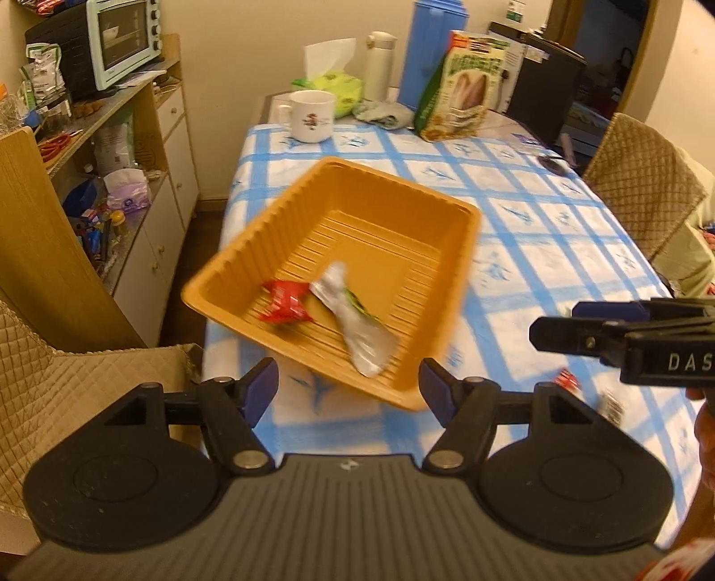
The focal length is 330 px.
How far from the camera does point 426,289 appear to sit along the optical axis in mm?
368

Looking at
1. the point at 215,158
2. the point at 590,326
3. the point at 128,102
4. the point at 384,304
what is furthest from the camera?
the point at 215,158

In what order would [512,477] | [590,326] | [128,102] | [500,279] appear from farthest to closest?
[128,102], [500,279], [590,326], [512,477]

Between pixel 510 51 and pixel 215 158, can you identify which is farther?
pixel 215 158

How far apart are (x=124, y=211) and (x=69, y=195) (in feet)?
0.769

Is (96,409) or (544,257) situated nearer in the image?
(544,257)

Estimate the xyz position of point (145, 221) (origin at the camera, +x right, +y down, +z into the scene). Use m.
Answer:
(-0.614, -0.188, 0.860)

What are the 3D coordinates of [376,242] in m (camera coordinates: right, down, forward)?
(0.033, -0.050, 0.408)

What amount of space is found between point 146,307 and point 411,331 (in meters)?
0.857

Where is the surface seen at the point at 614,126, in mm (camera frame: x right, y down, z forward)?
(911, -538, 775)

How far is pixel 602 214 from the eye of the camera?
0.563m

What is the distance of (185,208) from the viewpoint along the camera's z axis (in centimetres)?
123.8

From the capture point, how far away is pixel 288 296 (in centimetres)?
30.5

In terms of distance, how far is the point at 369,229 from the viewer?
1.390ft

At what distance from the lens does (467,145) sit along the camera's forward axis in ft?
2.112

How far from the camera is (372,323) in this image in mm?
299

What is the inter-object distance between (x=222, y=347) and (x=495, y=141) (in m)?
0.734

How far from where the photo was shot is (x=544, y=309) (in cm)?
36.8

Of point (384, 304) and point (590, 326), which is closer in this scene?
point (590, 326)

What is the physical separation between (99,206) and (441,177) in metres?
0.896

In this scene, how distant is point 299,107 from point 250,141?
0.384ft

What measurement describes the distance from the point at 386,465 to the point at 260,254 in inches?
11.42

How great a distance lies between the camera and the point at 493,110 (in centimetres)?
104.3
